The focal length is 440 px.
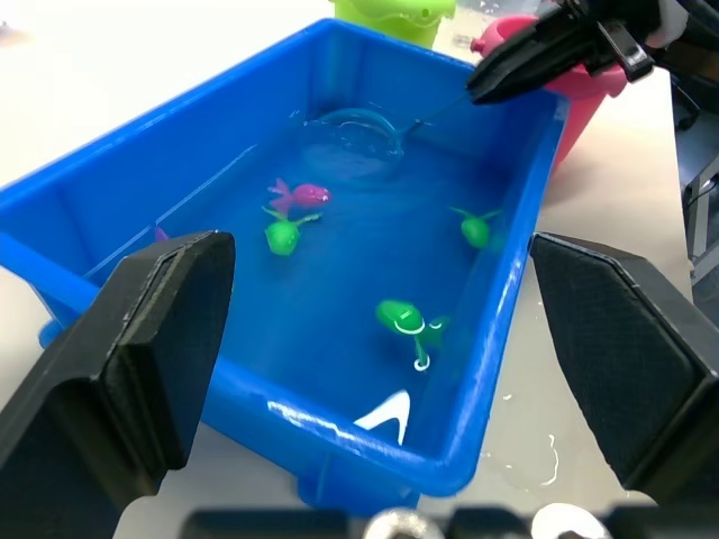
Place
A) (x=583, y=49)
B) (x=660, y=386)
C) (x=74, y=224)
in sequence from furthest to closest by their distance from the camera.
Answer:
(x=583, y=49), (x=74, y=224), (x=660, y=386)

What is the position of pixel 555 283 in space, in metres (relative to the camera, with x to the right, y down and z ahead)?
(0.040, 0.002, 0.088)

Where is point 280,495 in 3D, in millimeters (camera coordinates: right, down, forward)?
(-29, 87, 170)

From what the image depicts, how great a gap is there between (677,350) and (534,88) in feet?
0.822

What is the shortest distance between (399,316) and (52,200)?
0.502ft

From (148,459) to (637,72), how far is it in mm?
272

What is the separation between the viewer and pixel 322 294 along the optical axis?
0.230 meters

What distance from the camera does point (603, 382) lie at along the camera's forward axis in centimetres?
7.2

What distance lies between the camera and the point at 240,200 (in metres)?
0.268

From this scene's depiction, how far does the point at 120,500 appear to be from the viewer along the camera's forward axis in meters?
0.062

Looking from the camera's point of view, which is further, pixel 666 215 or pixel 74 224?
pixel 666 215

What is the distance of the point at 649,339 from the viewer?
6.2 centimetres

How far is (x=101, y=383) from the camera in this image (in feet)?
0.174

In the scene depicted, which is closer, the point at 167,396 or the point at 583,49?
the point at 167,396

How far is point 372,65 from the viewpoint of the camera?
33.4 cm

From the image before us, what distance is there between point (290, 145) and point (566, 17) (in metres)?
0.190

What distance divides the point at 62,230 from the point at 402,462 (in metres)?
0.162

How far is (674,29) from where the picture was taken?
9.58 inches

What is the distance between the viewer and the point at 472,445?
0.123 m

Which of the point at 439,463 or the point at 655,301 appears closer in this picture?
the point at 655,301

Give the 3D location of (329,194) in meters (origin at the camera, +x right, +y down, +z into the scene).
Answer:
(-0.018, -0.050, 0.287)

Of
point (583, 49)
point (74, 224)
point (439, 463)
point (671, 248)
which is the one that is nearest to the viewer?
point (439, 463)

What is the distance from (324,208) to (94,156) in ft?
0.427
